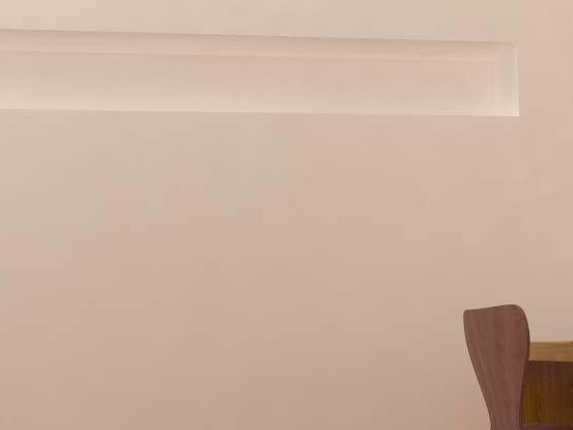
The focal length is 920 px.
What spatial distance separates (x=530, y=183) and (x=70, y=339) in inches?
63.9

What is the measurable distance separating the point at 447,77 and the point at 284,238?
92cm

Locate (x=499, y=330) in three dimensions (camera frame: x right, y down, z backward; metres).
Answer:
(0.48, 0.26, -2.04)

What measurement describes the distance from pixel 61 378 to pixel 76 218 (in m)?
0.51

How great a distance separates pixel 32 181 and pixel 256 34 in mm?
876

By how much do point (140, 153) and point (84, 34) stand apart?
438 mm

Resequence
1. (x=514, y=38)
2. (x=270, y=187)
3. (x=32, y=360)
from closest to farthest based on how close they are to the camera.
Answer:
(x=32, y=360) → (x=270, y=187) → (x=514, y=38)

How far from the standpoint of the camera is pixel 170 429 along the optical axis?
2.88m

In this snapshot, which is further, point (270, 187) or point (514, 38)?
point (514, 38)

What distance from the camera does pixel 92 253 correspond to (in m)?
2.93

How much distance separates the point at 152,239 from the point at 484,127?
1189 millimetres

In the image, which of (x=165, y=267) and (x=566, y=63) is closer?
(x=165, y=267)

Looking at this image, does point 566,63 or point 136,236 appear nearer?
point 136,236

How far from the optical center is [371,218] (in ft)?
10.1

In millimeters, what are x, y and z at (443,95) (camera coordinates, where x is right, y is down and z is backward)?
(575, -436, -3403)

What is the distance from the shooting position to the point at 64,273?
290cm

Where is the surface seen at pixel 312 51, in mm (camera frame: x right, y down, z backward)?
(93, -571, -3283)

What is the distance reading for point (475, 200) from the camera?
3.13 meters

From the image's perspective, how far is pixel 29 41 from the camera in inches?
122

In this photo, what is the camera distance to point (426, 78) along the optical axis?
3.40m

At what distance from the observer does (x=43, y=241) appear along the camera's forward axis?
2.91 meters

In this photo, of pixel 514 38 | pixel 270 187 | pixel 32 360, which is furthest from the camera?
pixel 514 38

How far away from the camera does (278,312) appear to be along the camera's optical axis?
2.98 meters
